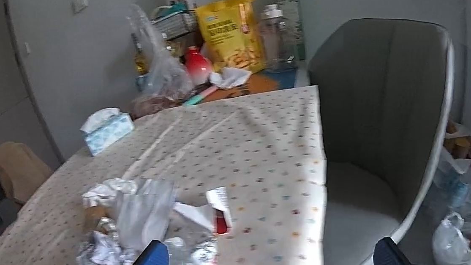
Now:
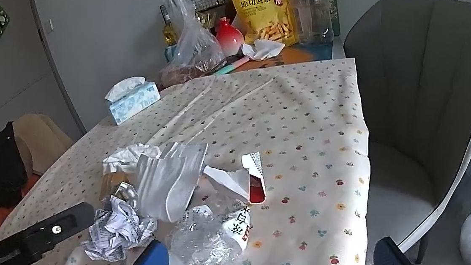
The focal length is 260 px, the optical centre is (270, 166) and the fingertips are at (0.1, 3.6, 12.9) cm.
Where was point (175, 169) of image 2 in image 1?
[149, 205]
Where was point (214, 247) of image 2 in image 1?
out of view
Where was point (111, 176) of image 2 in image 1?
[92, 209]
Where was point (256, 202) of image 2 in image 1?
[221, 233]
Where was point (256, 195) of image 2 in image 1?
[221, 227]
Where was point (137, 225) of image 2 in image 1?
[120, 256]
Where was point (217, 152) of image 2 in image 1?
[187, 185]
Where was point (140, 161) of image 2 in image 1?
[117, 196]
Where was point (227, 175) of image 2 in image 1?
[195, 210]
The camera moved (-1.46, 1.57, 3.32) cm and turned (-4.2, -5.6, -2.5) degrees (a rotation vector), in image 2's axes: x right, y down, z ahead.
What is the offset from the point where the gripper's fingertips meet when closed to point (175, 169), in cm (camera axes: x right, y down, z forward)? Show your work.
In image 1: (149, 205)
Lens distortion: too large to triangulate
Depth ~ 26.2 cm
Right of the camera ~ -10.0 cm
Down from the camera ~ 0.4 cm
Offset = (right, down, depth) - fingertips = (-10.0, 0.4, 26.2) - (0.1, 3.6, 12.9) = (-10.1, -3.2, 13.3) cm
Would the fingertips close on that exact spot? no
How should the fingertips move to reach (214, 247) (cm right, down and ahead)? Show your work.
In image 1: out of view, so can't triangulate
Depth ~ 19.1 cm
Right of the camera ~ -4.3 cm
Down from the camera ~ 6.2 cm
Offset = (right, down, depth) - fingertips = (-4.3, 6.2, 19.1) - (0.1, 3.6, 12.9) = (-4.4, 2.6, 6.2) cm
Would the fingertips close on that exact spot? no
